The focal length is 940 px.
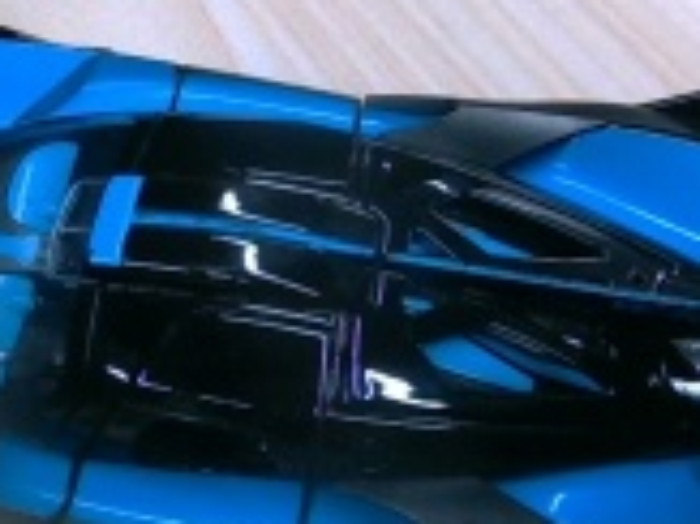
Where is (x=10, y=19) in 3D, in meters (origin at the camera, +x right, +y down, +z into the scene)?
(-0.060, -0.043, 0.159)

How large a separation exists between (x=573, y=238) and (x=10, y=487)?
0.219ft

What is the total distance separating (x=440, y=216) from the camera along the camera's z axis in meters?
0.107

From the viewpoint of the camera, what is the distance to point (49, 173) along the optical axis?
113 mm

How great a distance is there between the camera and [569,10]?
170 mm

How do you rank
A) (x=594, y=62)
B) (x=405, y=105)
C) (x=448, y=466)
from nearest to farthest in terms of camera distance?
(x=448, y=466)
(x=405, y=105)
(x=594, y=62)

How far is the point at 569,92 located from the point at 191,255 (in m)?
0.087

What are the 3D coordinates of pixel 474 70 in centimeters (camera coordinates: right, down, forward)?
(2.1, -3.3, 16.2)

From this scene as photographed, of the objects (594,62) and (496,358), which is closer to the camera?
(496,358)

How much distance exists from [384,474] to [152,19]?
0.326 ft

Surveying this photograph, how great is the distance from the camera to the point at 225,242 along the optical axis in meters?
0.098

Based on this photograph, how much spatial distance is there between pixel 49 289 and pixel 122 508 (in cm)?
2.5

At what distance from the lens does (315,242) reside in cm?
9.9

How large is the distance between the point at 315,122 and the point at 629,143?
39 mm

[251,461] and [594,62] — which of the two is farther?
[594,62]

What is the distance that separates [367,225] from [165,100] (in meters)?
0.036

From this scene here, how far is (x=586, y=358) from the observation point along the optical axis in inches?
3.98

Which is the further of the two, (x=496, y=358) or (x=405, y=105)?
(x=405, y=105)

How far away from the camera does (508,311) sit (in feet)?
0.331

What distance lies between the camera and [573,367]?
0.330ft

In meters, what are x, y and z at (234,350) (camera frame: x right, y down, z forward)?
(-0.012, 0.009, 0.096)

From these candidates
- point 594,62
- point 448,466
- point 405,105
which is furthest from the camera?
point 594,62

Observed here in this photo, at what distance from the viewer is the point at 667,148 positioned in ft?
0.385
